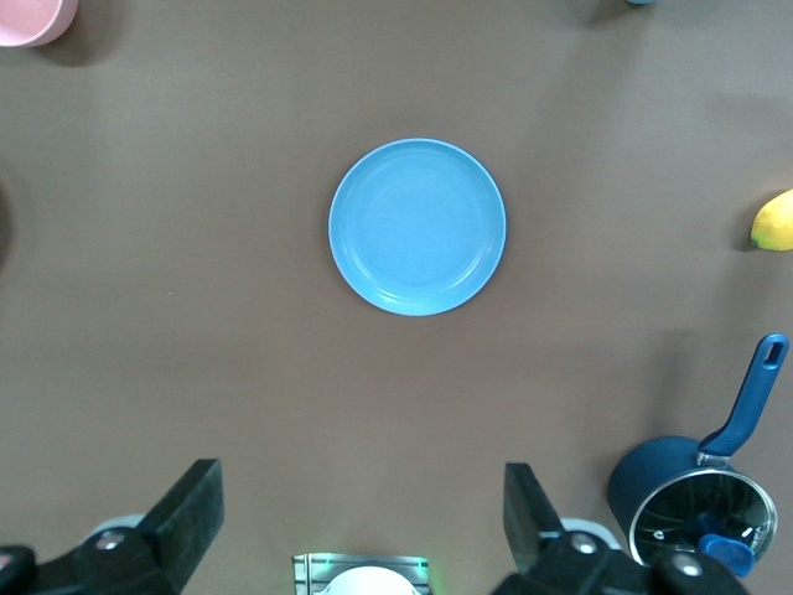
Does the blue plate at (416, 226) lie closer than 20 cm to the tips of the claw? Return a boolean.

false

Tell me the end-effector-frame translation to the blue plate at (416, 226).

right: 3.5 cm, up: 9.8 cm, forward: 40.4 cm

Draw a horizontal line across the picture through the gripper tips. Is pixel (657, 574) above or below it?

below

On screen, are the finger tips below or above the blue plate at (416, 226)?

below

